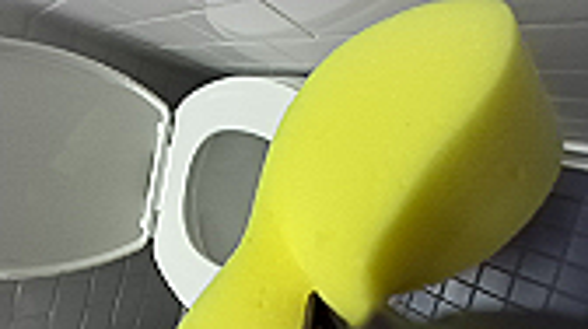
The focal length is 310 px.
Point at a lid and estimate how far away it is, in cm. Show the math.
Location: (85, 120)
Endpoints: (83, 267), (84, 61)
Span in the image = sqrt((84 - 83)**2 + (267 - 61)**2) = 206 px
True span ~ 34.9 cm
Distance from the camera = focal length * true span / span in the image = 310 * 34.9 / 206 = 52.5 cm
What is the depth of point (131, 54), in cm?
70.3
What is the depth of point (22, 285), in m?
0.720
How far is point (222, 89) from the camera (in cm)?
47.8
